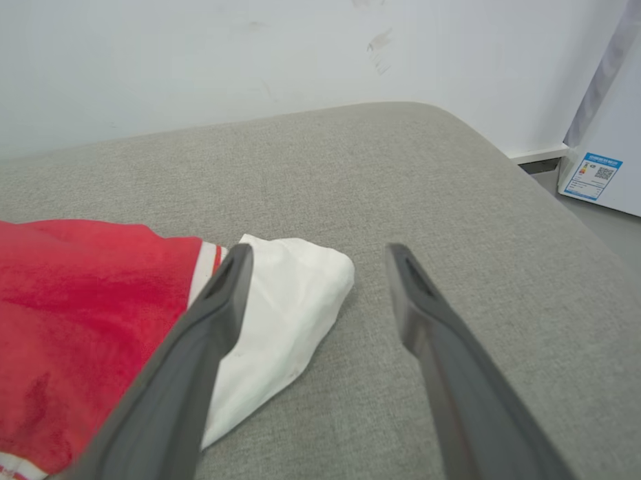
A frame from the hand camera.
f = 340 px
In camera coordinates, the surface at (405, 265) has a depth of 3.8 inches.
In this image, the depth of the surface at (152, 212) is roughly 11.0 inches.
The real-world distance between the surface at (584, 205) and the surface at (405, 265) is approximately 34.9 inches.
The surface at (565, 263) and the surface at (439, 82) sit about 20.3 inches from each other.
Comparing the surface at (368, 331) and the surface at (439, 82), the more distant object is the surface at (439, 82).
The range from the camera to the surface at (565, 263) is 9.7 inches.
